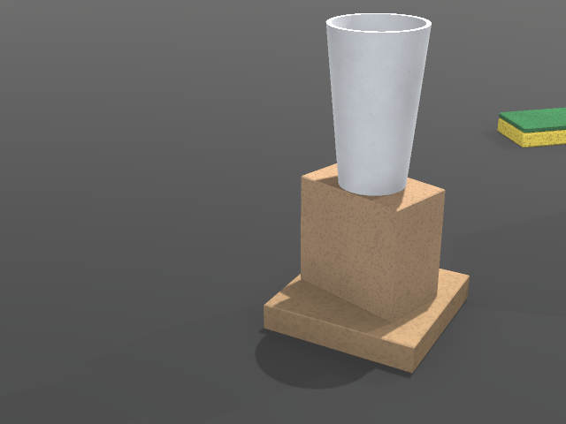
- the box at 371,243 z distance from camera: 21.1 in
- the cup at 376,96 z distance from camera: 19.7 in
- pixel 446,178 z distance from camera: 33.2 in
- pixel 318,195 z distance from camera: 22.1 in
